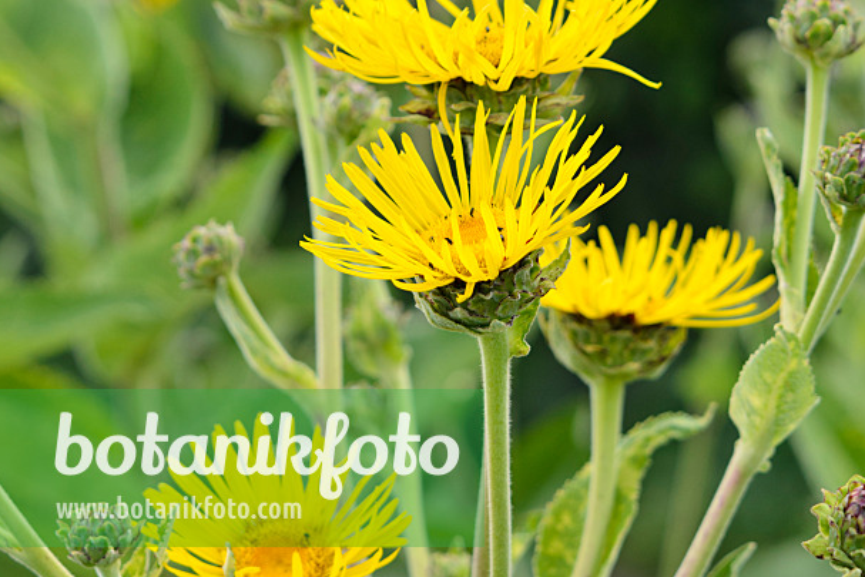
Input: depth of the thick stem at pixel (x=317, y=193)
Measure in m.
Output: 0.456 meters
Input: If you stretched a string from the thick stem at pixel (x=317, y=193) straight to the unopened flower bud at pixel (x=820, y=29), how long would it be? Measure in m.
Output: 0.113 meters
